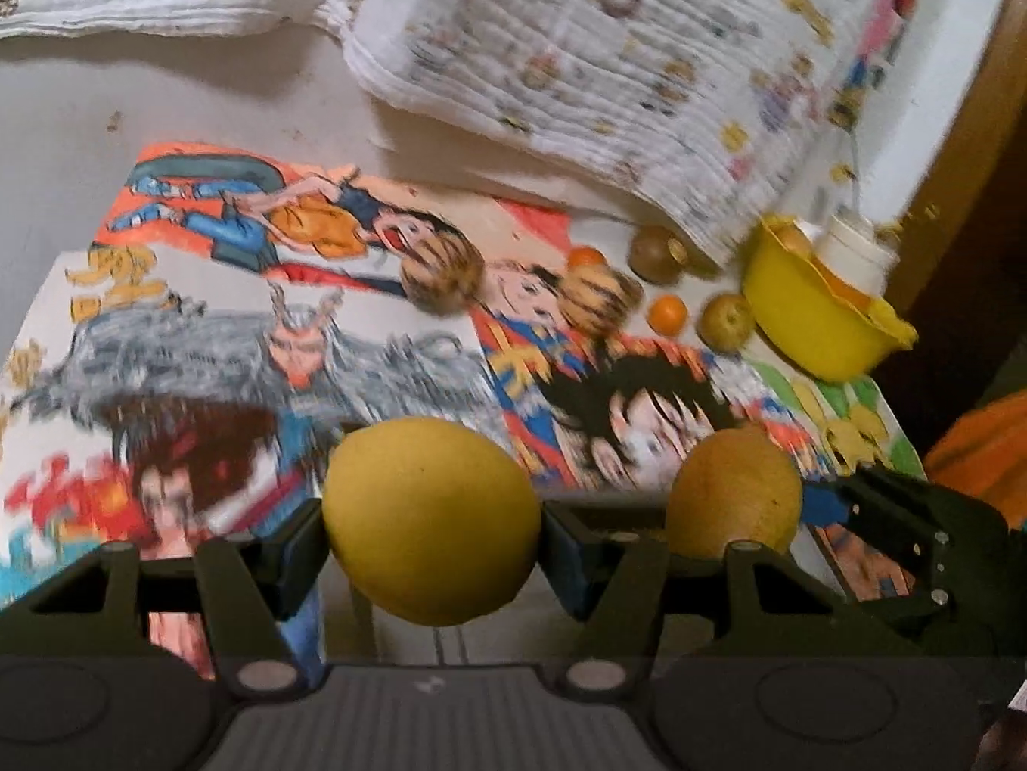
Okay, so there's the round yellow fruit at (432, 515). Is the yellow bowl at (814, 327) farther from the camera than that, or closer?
farther
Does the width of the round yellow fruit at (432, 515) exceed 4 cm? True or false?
true
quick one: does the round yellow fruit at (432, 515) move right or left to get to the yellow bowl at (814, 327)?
right
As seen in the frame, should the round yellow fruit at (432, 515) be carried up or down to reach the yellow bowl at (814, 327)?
up
